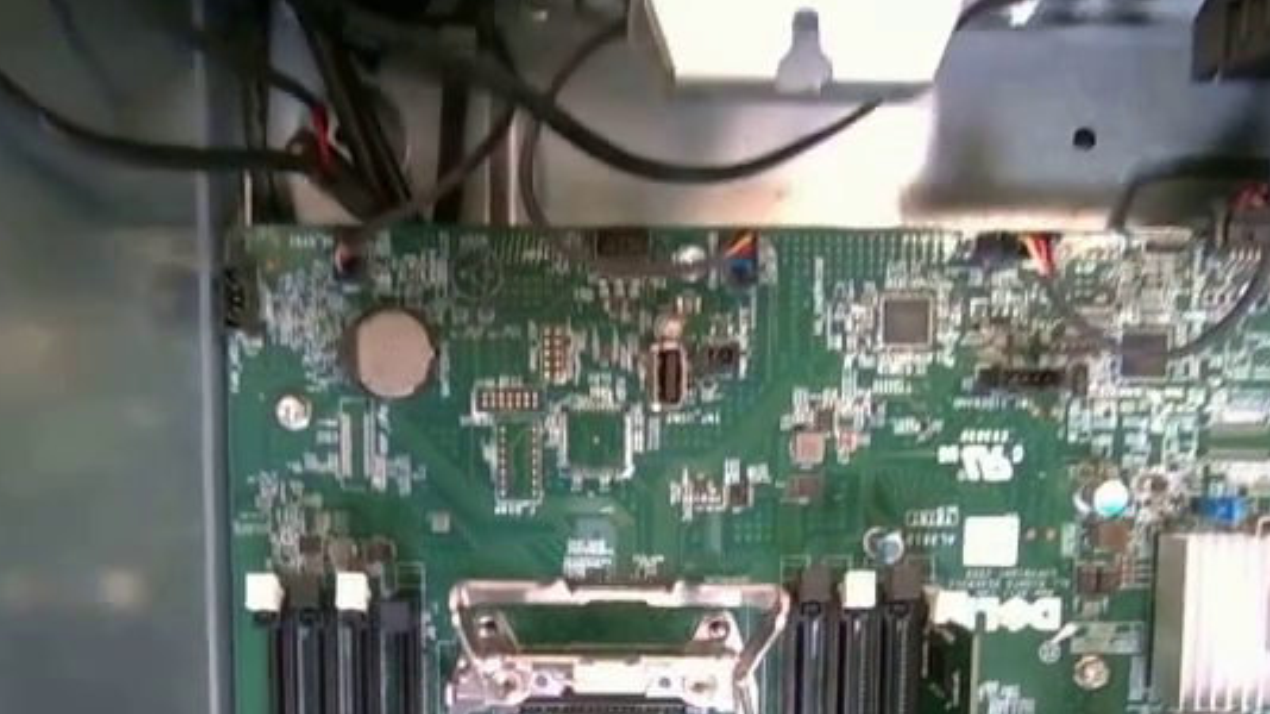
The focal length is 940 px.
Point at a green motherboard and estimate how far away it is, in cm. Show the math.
Location: (721, 424)
Opposite edges: (231, 558), (1154, 567)
Apparent size = sqrt((1154 - 231)^2 + (567 - 558)^2) = 923 px
Physical size ≈ 22.8 cm
Depth = focal length * physical size / apparent size = 940 * 22.8 / 923 = 23.2 cm
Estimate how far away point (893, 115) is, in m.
0.233
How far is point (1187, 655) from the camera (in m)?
0.218
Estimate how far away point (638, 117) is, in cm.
23.3
